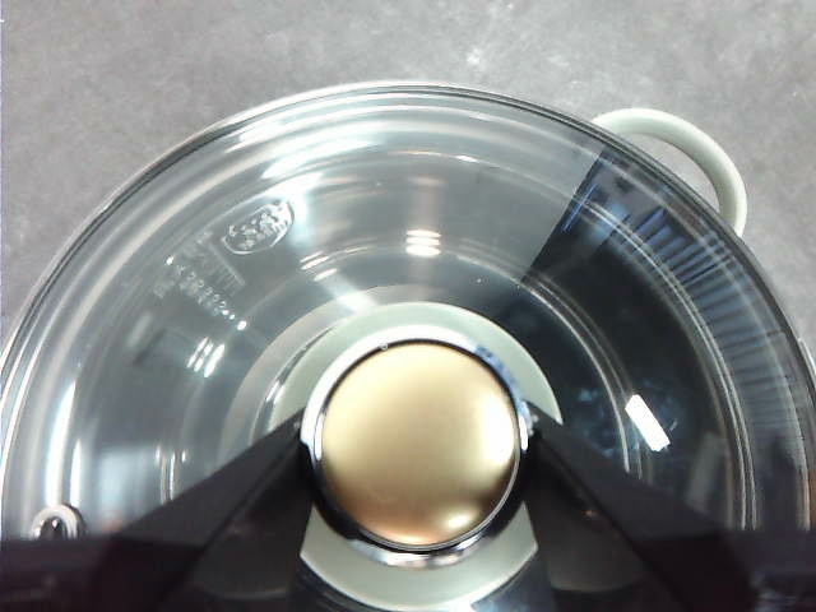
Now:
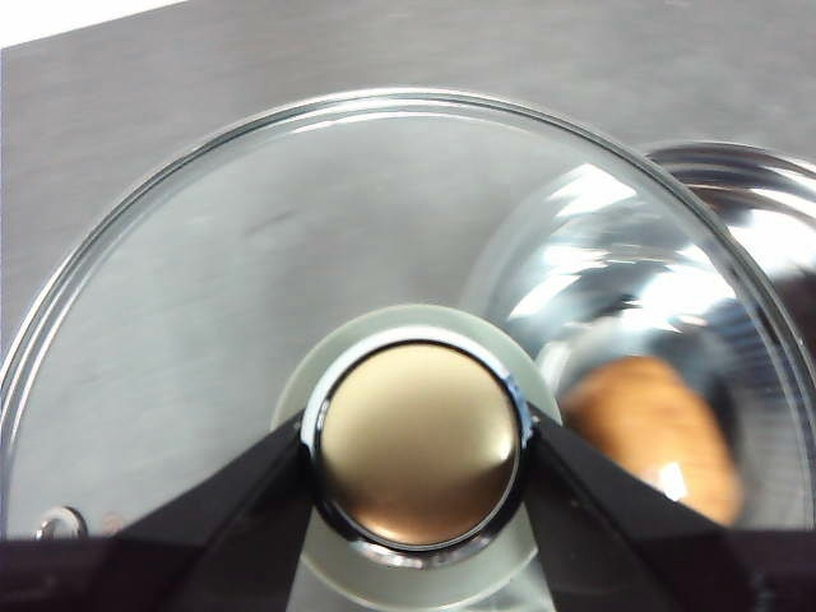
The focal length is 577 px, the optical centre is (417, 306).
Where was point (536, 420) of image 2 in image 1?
on the gripper
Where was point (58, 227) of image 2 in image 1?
out of view
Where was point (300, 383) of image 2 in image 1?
moved
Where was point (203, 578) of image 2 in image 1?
on the gripper
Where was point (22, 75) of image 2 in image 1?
out of view
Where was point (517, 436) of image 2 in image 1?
moved
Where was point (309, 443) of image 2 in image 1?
moved
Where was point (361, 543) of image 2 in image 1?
moved
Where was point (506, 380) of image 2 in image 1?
moved
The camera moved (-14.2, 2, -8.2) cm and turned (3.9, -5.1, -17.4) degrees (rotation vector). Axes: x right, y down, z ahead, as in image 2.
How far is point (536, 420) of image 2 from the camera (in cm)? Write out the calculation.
Same point in image 1: it moves with the camera, so can't triangulate
Depth ≈ 11.9 cm
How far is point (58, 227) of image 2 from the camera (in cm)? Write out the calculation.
Same point in image 1: out of view, so can't triangulate
Depth ≈ 42.3 cm
